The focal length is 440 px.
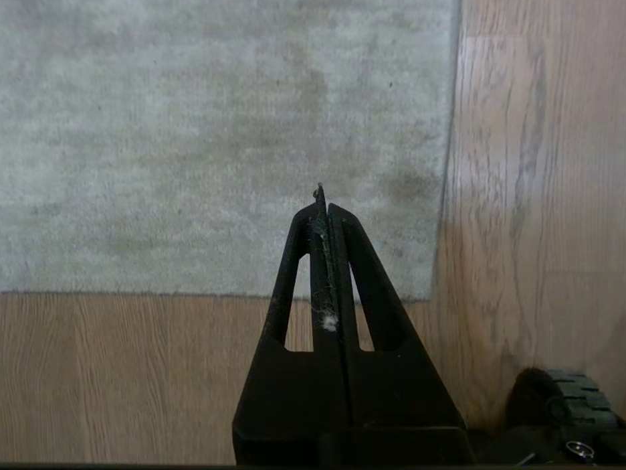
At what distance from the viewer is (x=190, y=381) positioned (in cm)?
59.0

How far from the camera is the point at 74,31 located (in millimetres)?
514

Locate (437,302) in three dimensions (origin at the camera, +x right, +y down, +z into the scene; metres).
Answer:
(0.166, 0.093, 0.592)

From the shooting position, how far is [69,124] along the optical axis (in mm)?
529

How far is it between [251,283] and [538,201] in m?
0.391

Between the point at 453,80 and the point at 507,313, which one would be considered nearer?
the point at 453,80

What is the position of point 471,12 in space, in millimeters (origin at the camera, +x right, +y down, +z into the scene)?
(194, -273, 544)

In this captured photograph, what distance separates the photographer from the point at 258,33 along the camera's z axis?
52.6 cm

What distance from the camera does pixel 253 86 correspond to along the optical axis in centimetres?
53.4

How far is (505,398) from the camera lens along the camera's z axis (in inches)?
24.17

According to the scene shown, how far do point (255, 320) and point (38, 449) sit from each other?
386 mm

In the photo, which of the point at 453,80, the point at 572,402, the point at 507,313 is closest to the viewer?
the point at 572,402

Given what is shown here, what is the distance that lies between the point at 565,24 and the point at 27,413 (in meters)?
0.897

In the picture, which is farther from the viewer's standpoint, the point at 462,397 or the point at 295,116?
the point at 462,397

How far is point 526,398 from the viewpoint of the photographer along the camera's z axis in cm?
55.6

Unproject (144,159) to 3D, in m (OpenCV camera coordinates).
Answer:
(-0.216, -0.096, 0.538)

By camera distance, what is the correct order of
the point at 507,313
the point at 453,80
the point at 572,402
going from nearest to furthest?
the point at 572,402
the point at 453,80
the point at 507,313

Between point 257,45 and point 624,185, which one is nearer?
point 257,45

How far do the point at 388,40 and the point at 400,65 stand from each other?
34mm

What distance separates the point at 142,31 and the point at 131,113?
0.100 metres

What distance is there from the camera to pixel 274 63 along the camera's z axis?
0.532 m

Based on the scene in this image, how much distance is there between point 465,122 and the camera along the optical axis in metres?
0.562

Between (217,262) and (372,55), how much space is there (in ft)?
1.067
